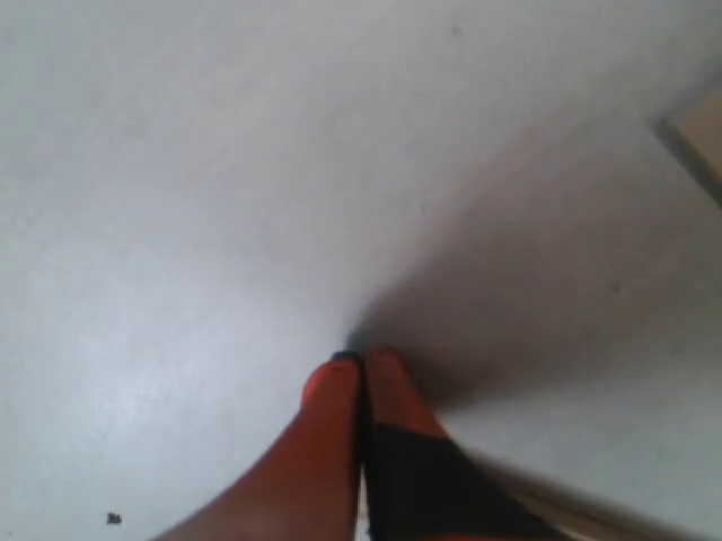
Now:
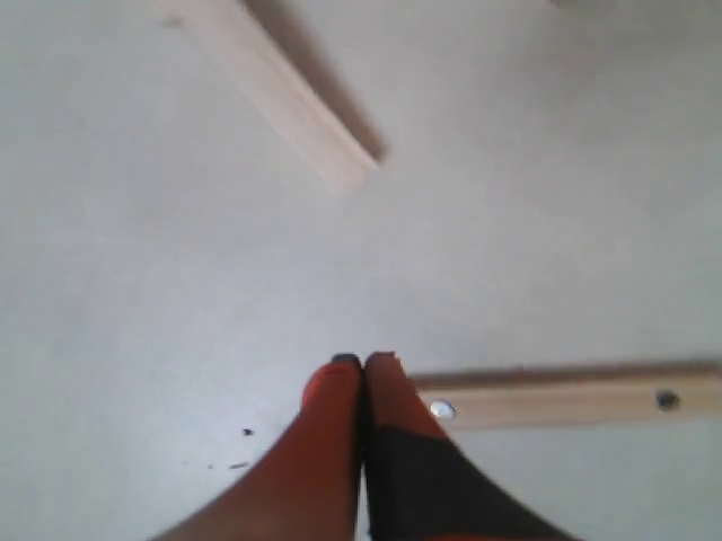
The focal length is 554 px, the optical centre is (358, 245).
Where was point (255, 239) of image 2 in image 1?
[196, 213]
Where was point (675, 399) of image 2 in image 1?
out of view
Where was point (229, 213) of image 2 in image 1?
[161, 157]
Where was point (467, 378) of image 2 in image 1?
hidden
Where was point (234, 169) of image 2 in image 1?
[188, 82]
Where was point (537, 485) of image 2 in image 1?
out of view
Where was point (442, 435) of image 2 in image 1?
on the gripper
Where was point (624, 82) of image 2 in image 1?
out of view
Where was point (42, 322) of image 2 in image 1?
out of view
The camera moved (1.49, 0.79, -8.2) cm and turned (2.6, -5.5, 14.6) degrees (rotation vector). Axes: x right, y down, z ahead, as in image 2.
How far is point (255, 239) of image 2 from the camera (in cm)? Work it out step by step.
In image 1: (196, 213)
Lens distortion: small
Corrected for the turn = (196, 213) rotated by (-2.6, 5.5, -14.6) degrees = (252, 273)
Parallax in y = 273 − 239 = 34 px
Pixels from centre = 273 − 245 = 28 px
Depth = (focal length × move down − pixels from centre × move ahead) / parallax = (554 × 0.79 − 28 × (-8.2)) / 34 = (437.66 − (-229.6)) / 34 = 667.26 / 34 = 19.6 cm
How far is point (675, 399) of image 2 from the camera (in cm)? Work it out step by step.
In image 1: out of view, so can't triangulate
Estimated depth ≈ 19.1 cm
